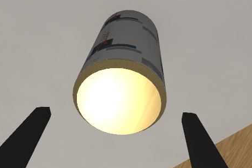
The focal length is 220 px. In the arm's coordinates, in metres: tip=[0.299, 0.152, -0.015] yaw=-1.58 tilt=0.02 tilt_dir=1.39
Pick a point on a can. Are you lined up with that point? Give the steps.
Can: at (123, 76)
Where the gripper would land: (119, 88)
Gap right in the picture ~ 0.002 m
Gap up in the picture ~ 0.009 m
Picture right, in the arm's axes = (cos(yaw), sin(yaw)) = (cos(-1.58), sin(-1.58)) = (-0.009, -1.000)
Picture up, in the arm's axes = (-sin(yaw), cos(yaw)) = (1.000, -0.009)
Move = gap right * picture right + gap up * picture up = 0.002 * (-0.009, -1.000) + 0.009 * (1.000, -0.009) = (0.009, -0.002) m
Target = tip + move = (0.299, 0.152) + (0.009, -0.002) = (0.308, 0.150) m
Length of the move = sqrt(0.009**2 + (-0.002)**2) = 0.009 m
Lined up (within 0.02 m)? 0.009 < 0.02, so yes
